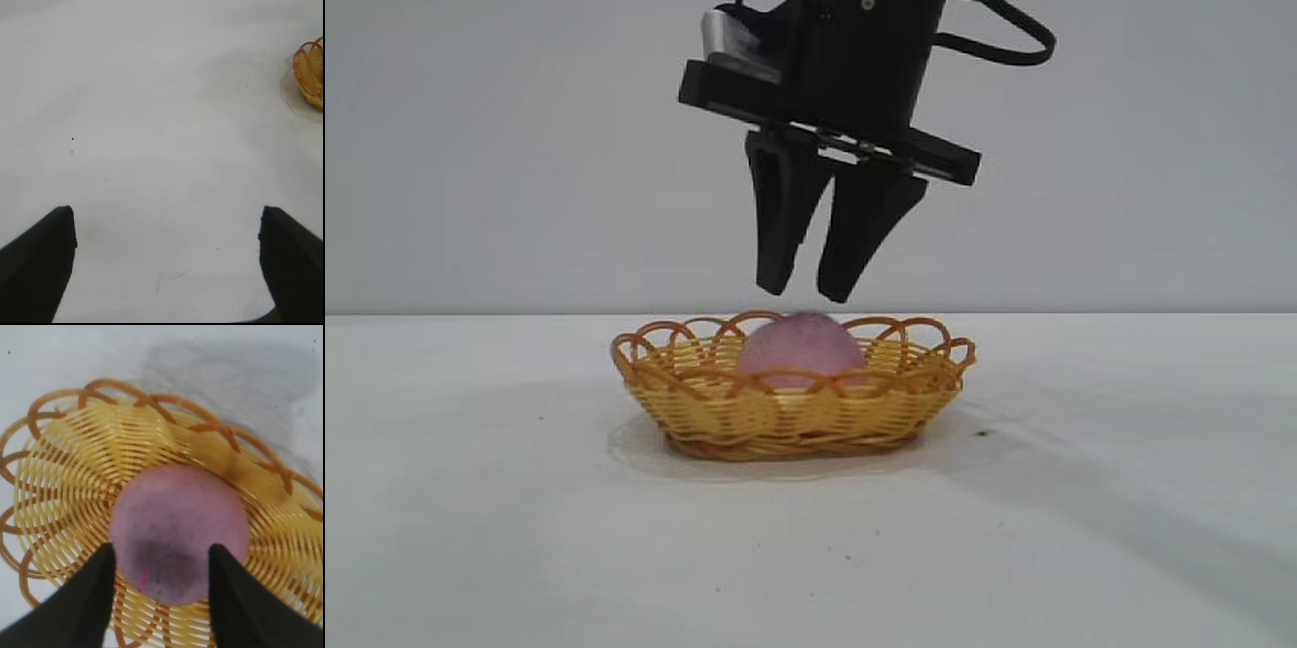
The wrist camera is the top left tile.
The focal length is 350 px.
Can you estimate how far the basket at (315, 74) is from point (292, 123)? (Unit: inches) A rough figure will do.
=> My estimate is 3 inches.
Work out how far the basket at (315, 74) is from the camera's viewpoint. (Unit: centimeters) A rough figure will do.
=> About 46 centimeters.
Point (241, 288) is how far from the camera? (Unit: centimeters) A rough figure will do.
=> Maybe 33 centimeters.
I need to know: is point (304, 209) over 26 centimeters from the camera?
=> Yes
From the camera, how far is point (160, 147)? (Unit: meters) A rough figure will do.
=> The depth is 0.42 meters.
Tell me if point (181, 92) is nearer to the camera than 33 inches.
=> Yes
